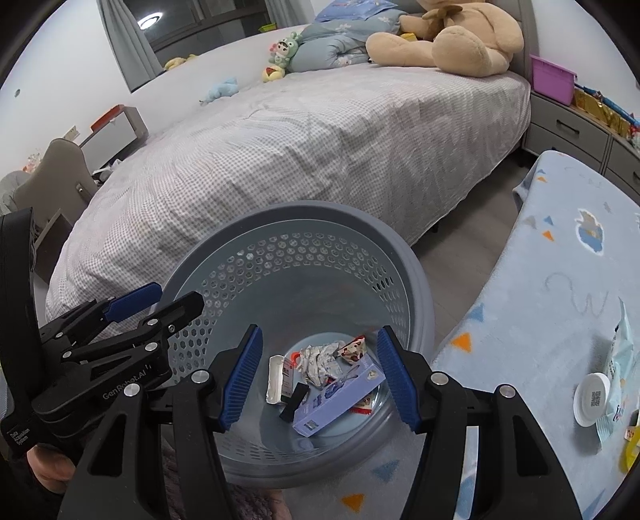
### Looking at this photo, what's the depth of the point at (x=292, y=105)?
16.0 inches

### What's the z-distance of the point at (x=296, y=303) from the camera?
14.5 inches

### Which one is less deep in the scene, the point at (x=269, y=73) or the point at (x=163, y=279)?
the point at (x=163, y=279)

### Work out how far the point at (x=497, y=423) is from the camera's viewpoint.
1.9 inches

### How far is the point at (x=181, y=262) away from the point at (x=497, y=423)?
11.5 inches

